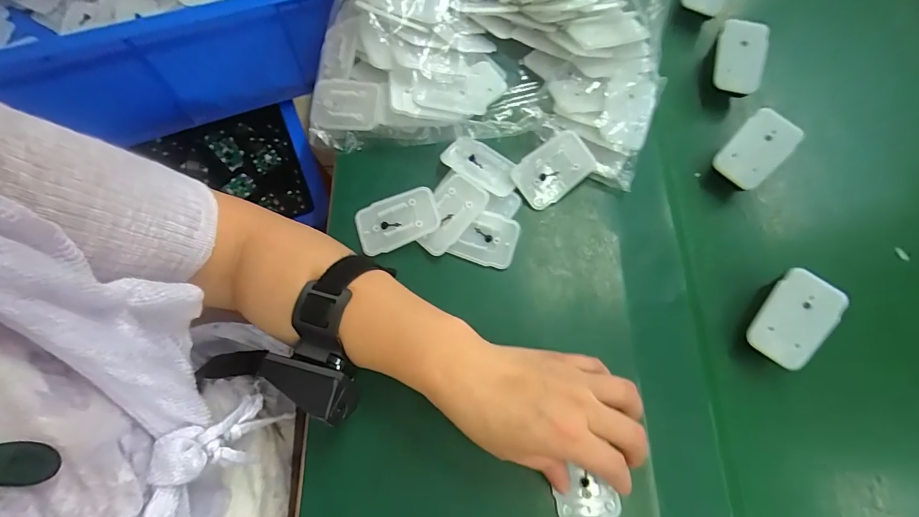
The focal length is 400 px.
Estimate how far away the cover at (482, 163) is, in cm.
35.0
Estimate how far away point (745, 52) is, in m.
0.372
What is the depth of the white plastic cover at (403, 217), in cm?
33.2
